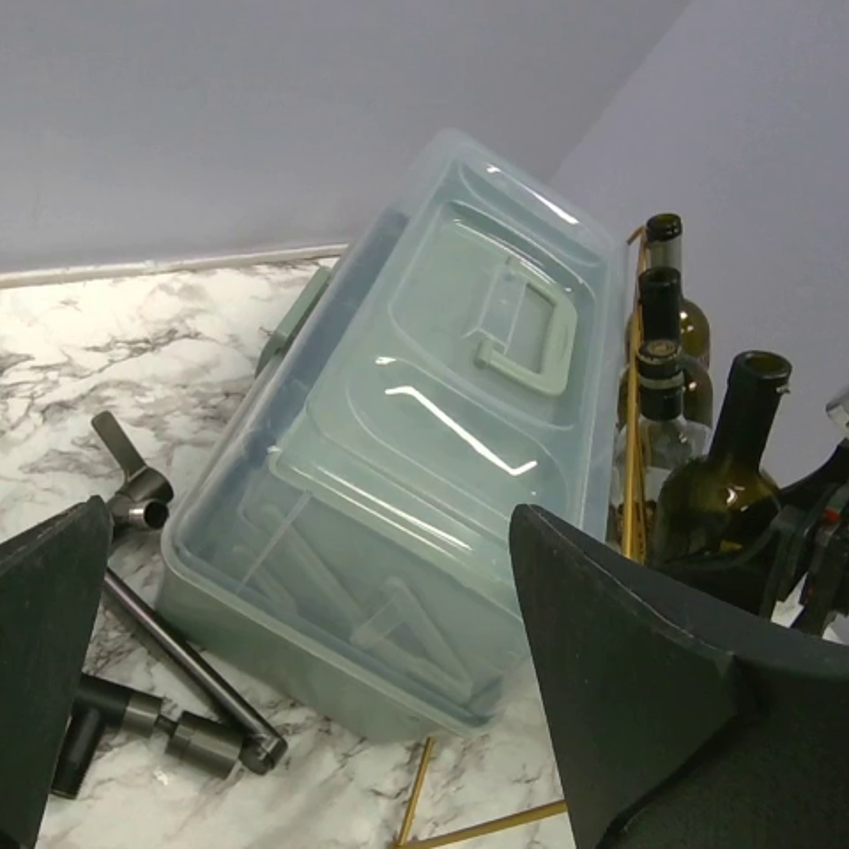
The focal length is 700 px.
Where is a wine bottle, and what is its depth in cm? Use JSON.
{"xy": [717, 504], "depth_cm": 42.1}
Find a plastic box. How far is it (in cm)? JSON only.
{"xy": [443, 393], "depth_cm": 36.7}
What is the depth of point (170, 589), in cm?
40.0
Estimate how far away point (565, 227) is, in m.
0.543
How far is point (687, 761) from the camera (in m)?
0.075
